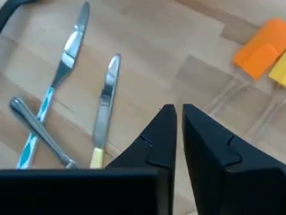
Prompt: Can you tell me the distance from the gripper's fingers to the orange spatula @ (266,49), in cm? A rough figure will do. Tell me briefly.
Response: Around 17 cm to the orange spatula @ (266,49).

